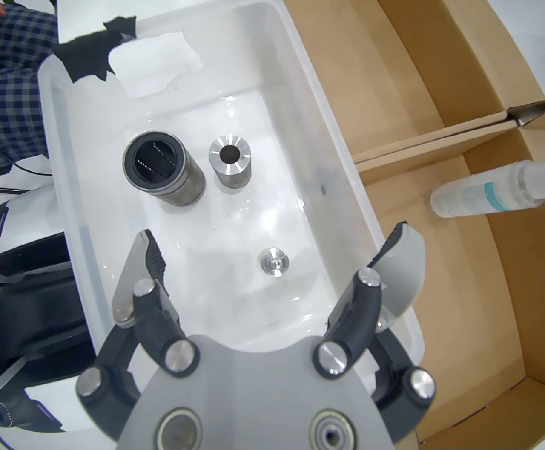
Need depth of the bearing located at 163,169 from the camera. Answer in mm.

~199 mm

How far away from the viewer does the small stud located at 275,262 sit? Answer in mm.

~226 mm

Estimate the distance between the camera and point 400,327. Answer in mm.

~130 mm

Say whether point 56,391 sits closer to the lens than point 469,277 does.

No

What depth does the camera see the sleeve located at 230,165 at? Answer in mm.

~184 mm

Which is the far one, point 431,263 or point 207,18?

Point 431,263

